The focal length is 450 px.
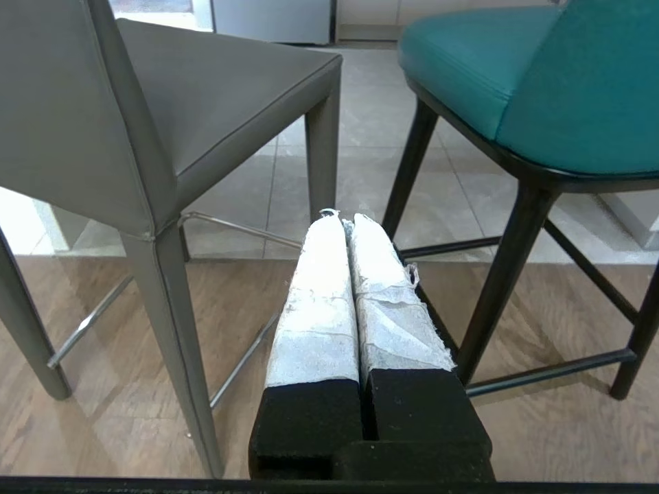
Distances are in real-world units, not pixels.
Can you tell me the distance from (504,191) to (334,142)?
88.3cm

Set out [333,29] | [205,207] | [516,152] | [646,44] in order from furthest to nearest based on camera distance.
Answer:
[333,29], [205,207], [516,152], [646,44]

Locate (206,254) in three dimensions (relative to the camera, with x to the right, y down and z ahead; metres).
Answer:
(-0.318, 0.019, 1.138)

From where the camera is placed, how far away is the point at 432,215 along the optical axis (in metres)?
1.307

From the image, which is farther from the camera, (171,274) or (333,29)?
(333,29)

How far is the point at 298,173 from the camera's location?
1.435 m

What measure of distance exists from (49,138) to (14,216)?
1.103 meters

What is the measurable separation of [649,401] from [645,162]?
0.656 metres

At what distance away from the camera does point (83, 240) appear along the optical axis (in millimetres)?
1151

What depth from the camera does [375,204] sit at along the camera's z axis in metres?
1.338

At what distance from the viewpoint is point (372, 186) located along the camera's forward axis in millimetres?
1403

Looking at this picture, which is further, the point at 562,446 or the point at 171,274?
the point at 562,446

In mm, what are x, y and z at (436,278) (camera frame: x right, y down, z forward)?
(262, 78, 1117)

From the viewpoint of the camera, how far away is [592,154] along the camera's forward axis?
1.454 feet

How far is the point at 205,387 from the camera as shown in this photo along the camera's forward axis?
1.901 feet

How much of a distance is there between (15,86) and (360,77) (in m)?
1.902

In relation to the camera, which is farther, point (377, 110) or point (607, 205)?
point (377, 110)

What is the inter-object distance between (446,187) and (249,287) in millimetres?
719

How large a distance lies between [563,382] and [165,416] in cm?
77.9

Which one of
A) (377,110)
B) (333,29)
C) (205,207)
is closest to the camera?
(205,207)

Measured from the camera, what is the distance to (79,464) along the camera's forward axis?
73.2 cm

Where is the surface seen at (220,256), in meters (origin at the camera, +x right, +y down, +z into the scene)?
(-0.281, 0.026, 1.132)

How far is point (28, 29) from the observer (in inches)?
10.87
